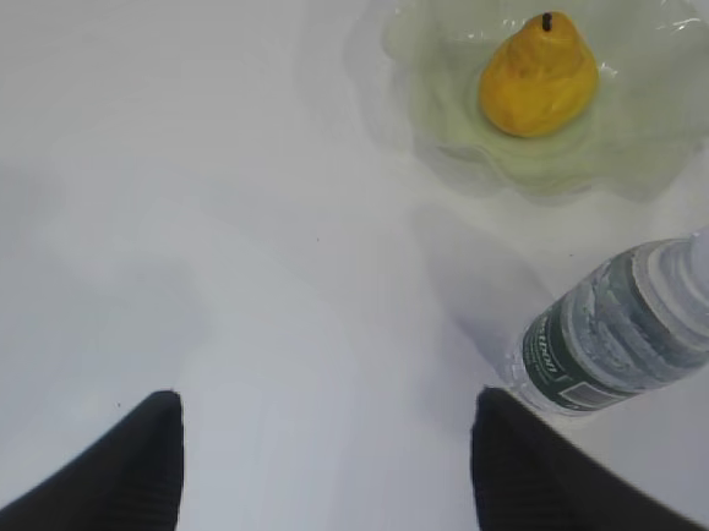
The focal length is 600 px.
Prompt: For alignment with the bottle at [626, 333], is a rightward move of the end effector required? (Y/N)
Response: Y

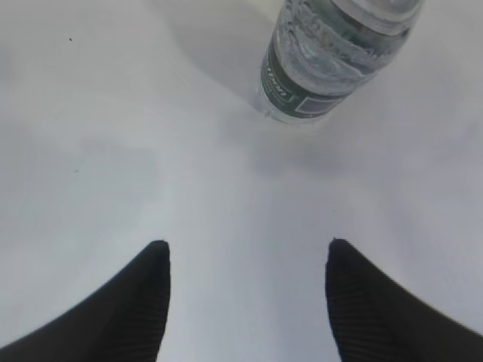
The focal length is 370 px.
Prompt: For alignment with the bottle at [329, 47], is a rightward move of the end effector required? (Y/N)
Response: Y

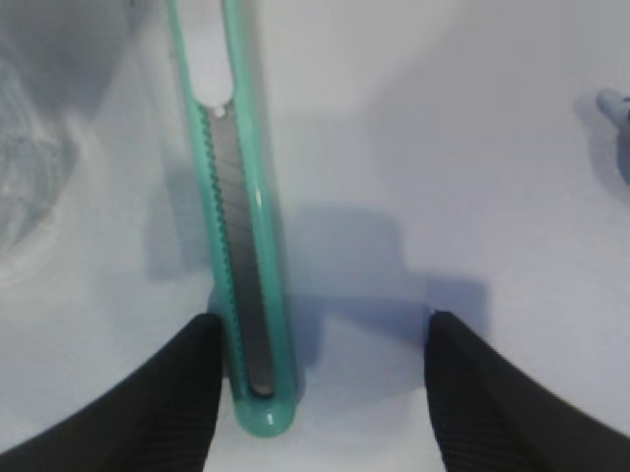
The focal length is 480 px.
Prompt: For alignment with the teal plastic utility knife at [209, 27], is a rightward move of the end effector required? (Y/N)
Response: N

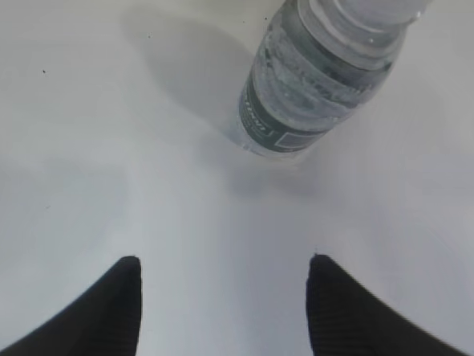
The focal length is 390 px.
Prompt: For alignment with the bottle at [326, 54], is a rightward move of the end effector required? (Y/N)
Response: Y

